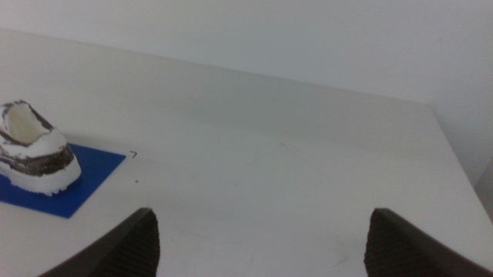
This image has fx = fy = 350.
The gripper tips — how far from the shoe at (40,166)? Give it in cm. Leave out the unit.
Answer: 26.7
